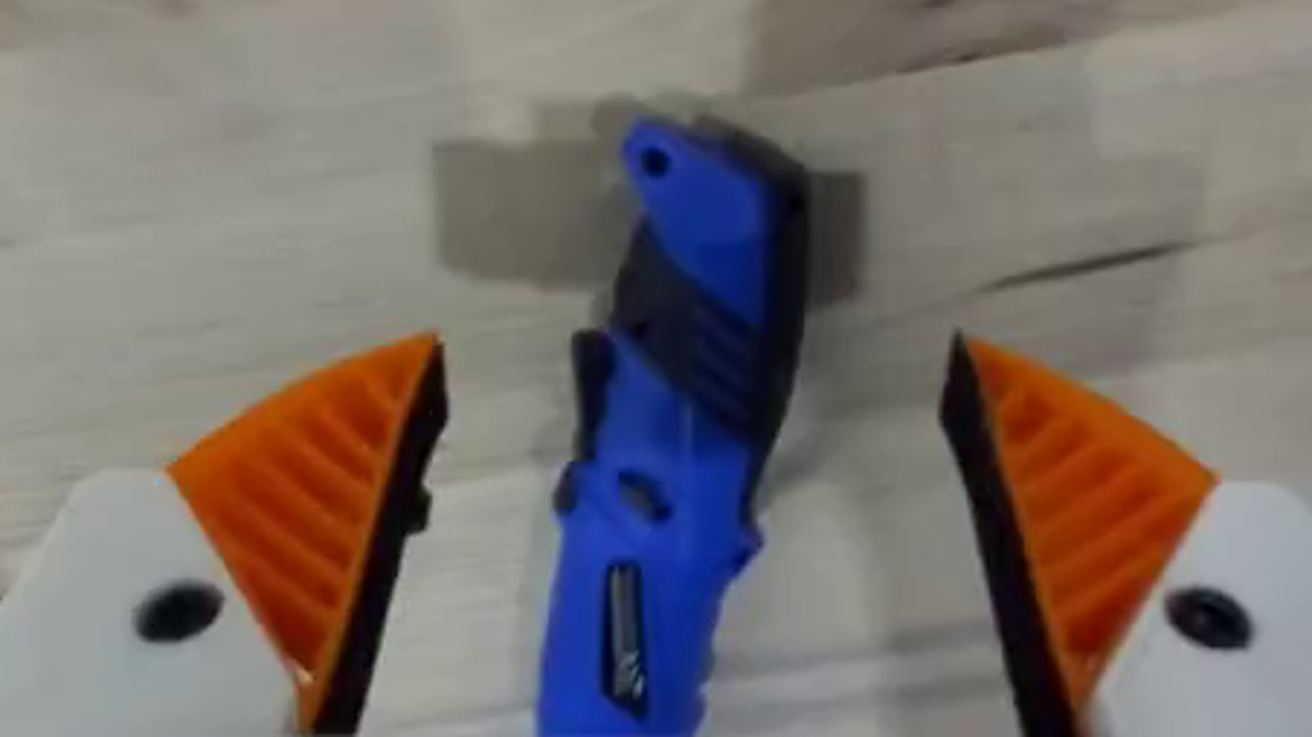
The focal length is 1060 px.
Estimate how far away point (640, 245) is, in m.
0.25
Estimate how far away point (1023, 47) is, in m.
0.25
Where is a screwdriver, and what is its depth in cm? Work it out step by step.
Pixel: (666, 558)
Edges: (582, 423), (764, 460)
Span in the image = √((764 − 582)² + (460 − 423)²) = 186 px
Real span ≈ 4.5 cm
Distance from the camera = focal length × real span / span in the image = 1060 × 4.5 / 186 = 25.6 cm
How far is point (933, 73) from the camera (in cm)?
25.2
